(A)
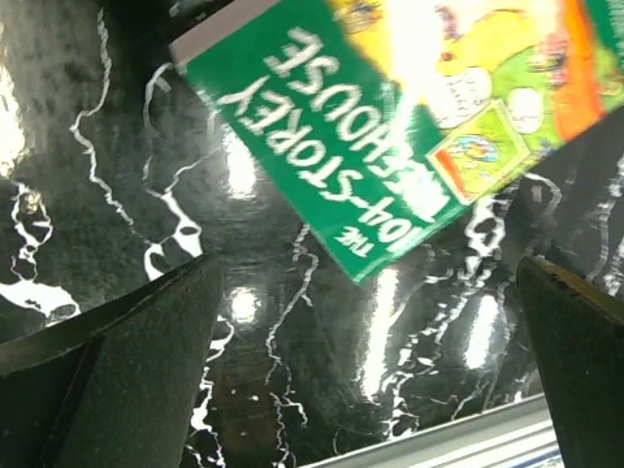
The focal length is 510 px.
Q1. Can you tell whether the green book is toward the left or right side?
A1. Right

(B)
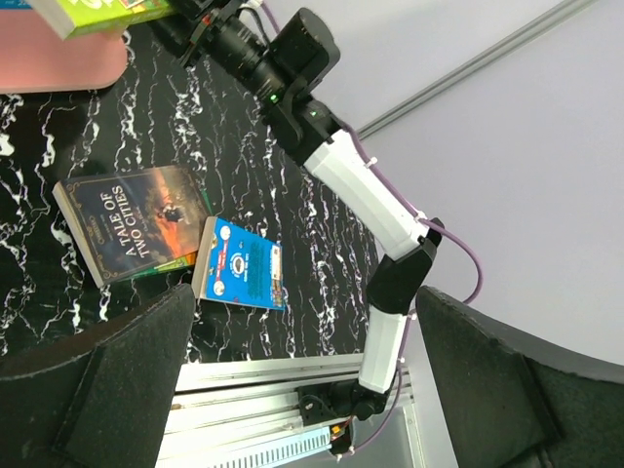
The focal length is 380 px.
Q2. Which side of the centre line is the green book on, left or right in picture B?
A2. Left

